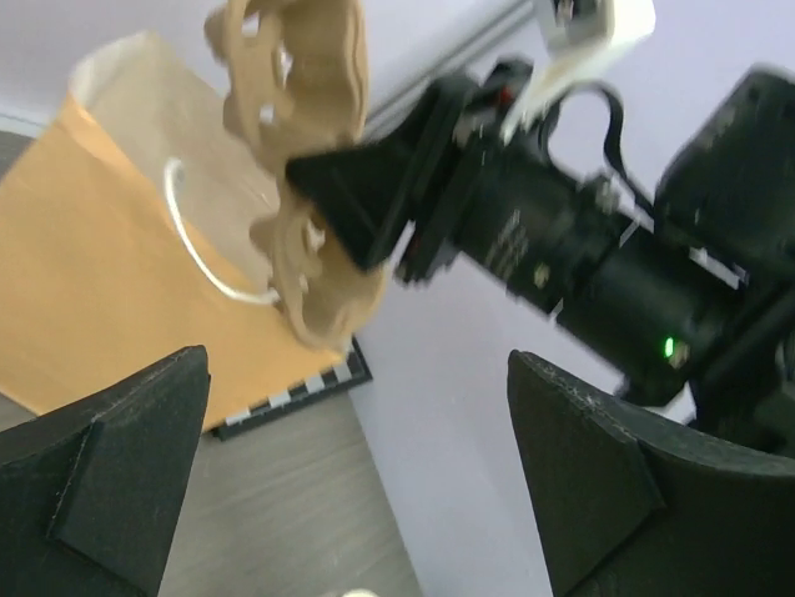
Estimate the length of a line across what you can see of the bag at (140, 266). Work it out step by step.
True span: about 21.2 cm
Edges: (9, 170), (298, 382)
Apparent span = sqrt((298 - 9)^2 + (382 - 170)^2) = 358 px
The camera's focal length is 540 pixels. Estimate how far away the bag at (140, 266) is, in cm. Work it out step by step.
Distance = focal length * true span / apparent span = 540 * 21.2 / 358 = 32.0 cm
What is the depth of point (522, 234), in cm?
22.1
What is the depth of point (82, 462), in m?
0.08
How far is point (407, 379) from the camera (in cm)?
79.1
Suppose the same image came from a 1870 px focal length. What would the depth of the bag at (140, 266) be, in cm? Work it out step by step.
Distance = focal length * true span / apparent span = 1870 * 21.2 / 358 = 110.7 cm
